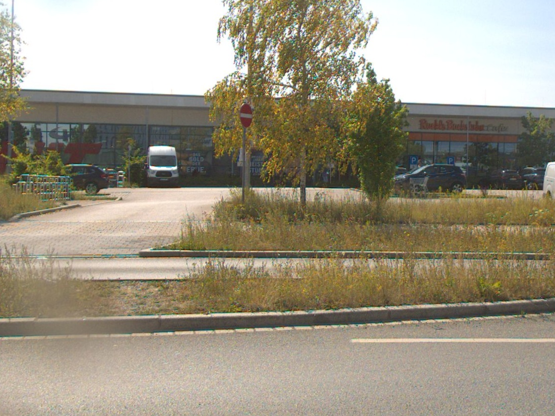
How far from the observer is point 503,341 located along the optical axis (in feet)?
22.5

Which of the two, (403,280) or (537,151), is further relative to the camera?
(537,151)

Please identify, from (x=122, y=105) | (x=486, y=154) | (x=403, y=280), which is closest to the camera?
(x=403, y=280)

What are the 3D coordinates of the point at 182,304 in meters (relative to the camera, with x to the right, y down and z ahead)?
(-0.91, 0.89, 8.00)

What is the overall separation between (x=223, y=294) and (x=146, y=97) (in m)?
55.0

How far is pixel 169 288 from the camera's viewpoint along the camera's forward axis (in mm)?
9085

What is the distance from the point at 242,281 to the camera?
28.5 feet

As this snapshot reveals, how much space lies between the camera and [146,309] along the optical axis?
8.08m

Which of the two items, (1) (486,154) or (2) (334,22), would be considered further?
(1) (486,154)

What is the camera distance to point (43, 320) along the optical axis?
7354 millimetres

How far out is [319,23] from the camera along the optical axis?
852 inches

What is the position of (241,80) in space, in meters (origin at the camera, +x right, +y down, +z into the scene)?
(-0.96, -3.25, 21.81)

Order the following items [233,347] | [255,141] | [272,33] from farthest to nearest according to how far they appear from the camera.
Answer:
1. [255,141]
2. [272,33]
3. [233,347]

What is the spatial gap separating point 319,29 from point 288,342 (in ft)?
55.4

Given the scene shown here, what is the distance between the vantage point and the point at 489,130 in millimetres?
70425

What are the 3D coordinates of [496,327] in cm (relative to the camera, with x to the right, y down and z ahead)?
(204, 106, 745)

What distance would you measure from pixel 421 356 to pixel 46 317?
3359 millimetres

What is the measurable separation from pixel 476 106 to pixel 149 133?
26572 mm

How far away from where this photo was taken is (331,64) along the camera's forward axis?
21.3m

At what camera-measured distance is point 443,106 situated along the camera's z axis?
65003 millimetres

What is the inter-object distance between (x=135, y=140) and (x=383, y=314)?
6027cm

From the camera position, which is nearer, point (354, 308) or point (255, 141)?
point (354, 308)

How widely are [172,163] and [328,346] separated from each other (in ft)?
167
